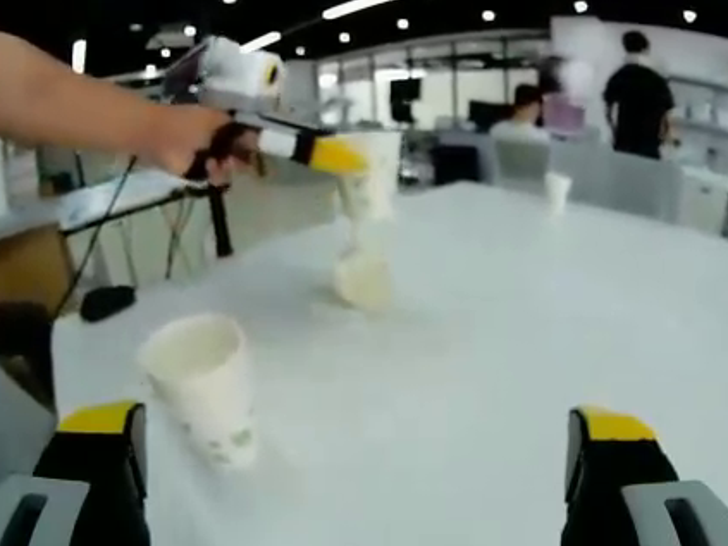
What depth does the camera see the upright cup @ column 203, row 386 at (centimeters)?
About 18.3 cm.
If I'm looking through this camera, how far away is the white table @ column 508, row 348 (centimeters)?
About 36.2 cm.
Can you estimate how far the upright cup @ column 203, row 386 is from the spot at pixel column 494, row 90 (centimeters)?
About 586.5 cm.
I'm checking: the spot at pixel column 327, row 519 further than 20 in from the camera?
No.
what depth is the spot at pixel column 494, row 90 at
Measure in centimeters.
About 484.9 cm.
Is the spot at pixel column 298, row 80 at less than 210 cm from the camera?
No.
